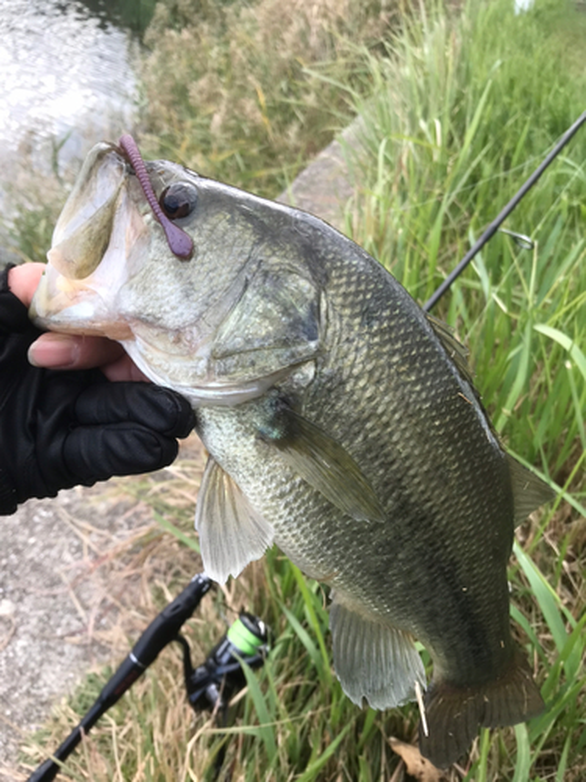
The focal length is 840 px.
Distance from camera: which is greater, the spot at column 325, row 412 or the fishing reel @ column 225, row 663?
the fishing reel @ column 225, row 663
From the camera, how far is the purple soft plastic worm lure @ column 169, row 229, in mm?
approx. 503 mm
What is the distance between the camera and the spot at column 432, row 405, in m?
approx. 0.521 m
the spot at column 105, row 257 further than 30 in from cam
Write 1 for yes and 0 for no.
0
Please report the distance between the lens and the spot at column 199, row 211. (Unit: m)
approx. 0.516 m
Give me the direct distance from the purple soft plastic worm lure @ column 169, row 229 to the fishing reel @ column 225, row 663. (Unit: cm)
approx. 38.6 cm
